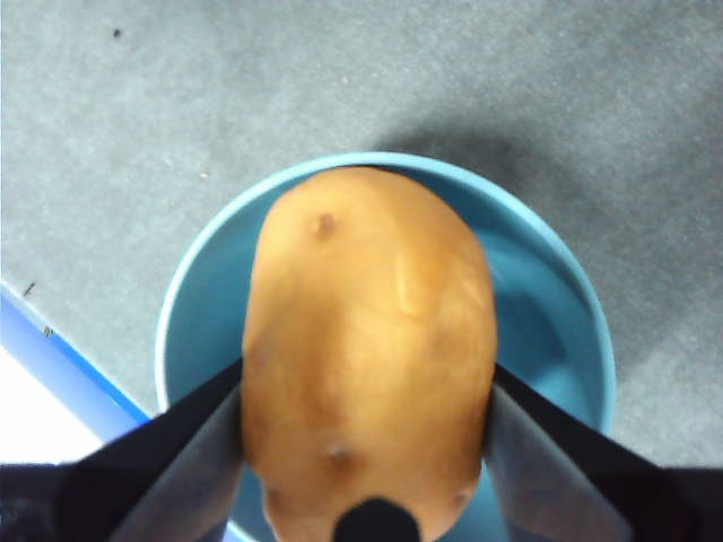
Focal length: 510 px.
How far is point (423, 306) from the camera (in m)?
0.091
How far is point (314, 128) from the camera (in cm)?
18.0
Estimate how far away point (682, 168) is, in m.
0.163
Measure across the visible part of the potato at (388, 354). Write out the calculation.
Real span ≈ 5.1 cm
Opposite edges: (243, 354), (495, 354)
Span in the image = 495 - 243 = 252 px
